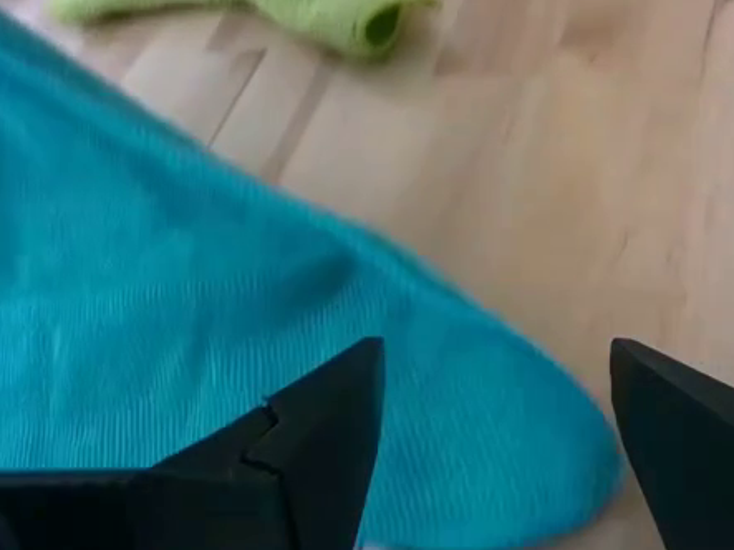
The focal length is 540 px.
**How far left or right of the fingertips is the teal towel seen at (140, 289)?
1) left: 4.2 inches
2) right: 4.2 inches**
1)

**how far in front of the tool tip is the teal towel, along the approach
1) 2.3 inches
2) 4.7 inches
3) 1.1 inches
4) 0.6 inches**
1)

